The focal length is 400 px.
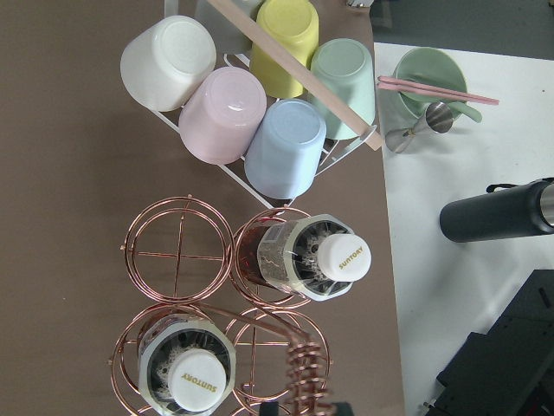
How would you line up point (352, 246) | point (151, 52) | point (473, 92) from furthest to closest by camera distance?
point (473, 92), point (151, 52), point (352, 246)

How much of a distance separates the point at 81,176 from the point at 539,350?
2.046ft

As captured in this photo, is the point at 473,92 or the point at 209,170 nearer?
the point at 209,170

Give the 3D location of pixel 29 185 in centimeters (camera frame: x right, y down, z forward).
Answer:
(-27.1, -2.8, 44.0)

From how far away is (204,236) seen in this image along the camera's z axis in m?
0.48

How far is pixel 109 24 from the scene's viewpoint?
1.600 feet

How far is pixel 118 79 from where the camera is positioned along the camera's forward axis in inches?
18.93

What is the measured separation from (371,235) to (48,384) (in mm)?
410

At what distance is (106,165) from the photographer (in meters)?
0.46

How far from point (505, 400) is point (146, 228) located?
19.59 inches

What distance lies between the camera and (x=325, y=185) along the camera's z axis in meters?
0.53

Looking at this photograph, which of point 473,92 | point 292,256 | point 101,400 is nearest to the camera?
point 292,256

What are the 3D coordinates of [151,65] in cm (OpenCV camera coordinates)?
(-10.8, -12.3, 34.3)

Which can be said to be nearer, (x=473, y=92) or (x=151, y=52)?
(x=151, y=52)

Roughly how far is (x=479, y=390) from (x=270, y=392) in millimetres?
304

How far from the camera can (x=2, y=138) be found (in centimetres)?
43.9

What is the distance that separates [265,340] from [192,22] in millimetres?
349

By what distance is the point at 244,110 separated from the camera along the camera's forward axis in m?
0.34

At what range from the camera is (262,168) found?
384mm

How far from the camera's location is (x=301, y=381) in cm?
14.1

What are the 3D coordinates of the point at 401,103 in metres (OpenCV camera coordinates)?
(0.199, -0.171, 0.647)

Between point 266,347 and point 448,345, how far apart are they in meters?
0.34
